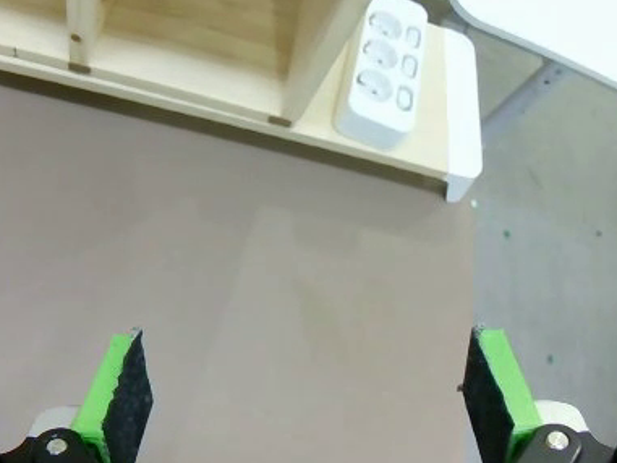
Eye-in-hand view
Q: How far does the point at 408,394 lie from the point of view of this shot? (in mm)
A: I'd estimate 544 millimeters.
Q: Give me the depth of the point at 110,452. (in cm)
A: Maybe 10.2 centimeters.
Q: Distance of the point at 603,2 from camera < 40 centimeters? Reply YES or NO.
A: NO
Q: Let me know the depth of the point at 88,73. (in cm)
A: 48.7 centimeters.
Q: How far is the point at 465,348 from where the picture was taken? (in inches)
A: Maybe 22.8 inches.
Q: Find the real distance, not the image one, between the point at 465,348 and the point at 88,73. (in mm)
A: The distance is about 451 millimeters.
